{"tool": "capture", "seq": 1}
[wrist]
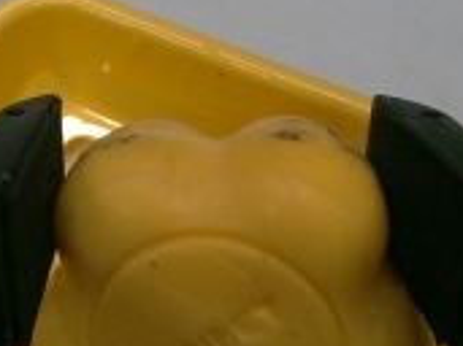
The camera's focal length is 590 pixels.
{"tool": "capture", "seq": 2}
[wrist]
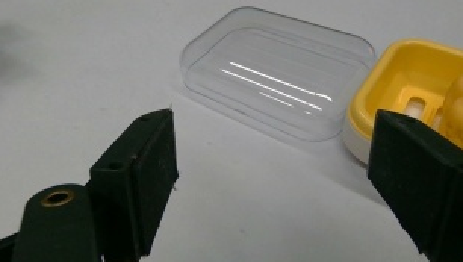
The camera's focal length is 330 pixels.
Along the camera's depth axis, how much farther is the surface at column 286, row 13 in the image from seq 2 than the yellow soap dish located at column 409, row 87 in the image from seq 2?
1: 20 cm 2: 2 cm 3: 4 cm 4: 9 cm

4: 9 cm

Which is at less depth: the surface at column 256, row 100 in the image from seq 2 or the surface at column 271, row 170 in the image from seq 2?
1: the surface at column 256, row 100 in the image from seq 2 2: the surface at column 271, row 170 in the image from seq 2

2: the surface at column 271, row 170 in the image from seq 2

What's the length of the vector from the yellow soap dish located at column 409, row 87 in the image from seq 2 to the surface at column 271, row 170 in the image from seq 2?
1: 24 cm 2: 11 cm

2: 11 cm

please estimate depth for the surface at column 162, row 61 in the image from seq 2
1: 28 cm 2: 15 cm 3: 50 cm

1: 28 cm

